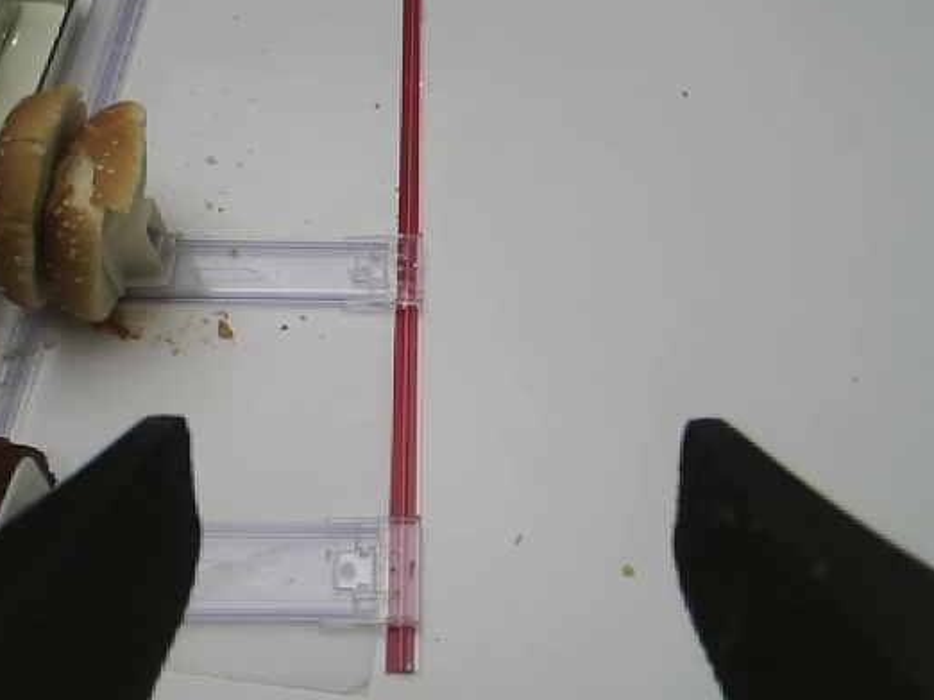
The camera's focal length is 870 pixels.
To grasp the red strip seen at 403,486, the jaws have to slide left.
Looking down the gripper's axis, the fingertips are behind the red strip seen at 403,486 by 19 cm.
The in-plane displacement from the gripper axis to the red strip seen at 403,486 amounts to 1 cm to the left and 14 cm down.
